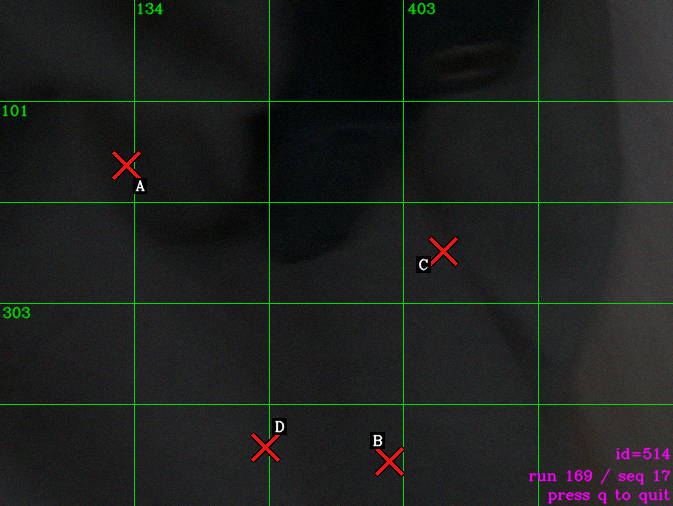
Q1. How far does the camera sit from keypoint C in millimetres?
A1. 106 mm

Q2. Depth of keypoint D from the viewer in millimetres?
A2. 102 mm

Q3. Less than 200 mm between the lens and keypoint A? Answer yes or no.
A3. yes

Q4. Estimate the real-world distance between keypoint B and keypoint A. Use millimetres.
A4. 54 mm

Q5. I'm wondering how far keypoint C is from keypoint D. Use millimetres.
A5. 35 mm

